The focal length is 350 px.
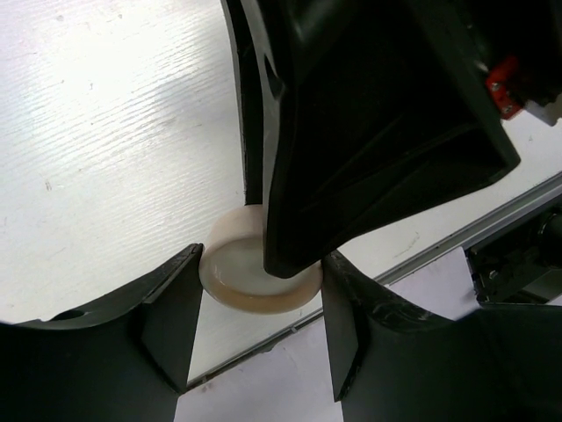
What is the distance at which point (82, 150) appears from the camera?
262mm

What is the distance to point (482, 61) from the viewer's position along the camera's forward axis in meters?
0.074

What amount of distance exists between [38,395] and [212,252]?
0.079 m

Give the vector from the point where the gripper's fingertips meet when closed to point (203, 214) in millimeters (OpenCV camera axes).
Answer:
(-54, -16, 140)

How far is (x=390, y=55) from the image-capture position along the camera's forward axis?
0.219 ft

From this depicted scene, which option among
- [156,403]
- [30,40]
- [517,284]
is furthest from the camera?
[517,284]

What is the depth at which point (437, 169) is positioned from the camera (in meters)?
0.092

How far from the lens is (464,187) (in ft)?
0.290

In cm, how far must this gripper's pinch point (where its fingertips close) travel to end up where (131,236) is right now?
17.0

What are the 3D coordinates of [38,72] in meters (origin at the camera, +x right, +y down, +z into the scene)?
(-0.172, -0.103, 0.248)

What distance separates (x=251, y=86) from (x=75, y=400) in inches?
3.42

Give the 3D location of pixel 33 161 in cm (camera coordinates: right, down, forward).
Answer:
(-18.0, -4.0, 25.5)

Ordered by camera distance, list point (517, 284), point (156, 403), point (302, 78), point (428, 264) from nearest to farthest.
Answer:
point (302, 78)
point (156, 403)
point (428, 264)
point (517, 284)

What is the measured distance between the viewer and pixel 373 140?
83mm

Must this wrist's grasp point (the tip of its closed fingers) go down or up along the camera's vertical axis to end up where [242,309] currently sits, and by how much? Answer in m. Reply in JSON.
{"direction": "down", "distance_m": 0.024}

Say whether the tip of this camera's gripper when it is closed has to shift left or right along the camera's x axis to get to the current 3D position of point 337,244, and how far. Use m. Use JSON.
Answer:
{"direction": "right", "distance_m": 0.025}

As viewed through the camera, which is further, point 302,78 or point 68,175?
point 68,175

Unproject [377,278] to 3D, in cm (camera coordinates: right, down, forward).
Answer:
(10.0, 6.2, 33.6)

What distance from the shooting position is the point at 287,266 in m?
0.116

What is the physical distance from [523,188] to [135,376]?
41.5 centimetres

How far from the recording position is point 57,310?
0.274 m

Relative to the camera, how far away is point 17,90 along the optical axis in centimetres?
24.6

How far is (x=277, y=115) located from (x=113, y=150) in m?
0.237

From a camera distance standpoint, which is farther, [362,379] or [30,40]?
[30,40]

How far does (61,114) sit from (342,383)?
0.267 meters

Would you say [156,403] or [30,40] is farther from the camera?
[30,40]

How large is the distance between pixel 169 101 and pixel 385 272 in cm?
24.9
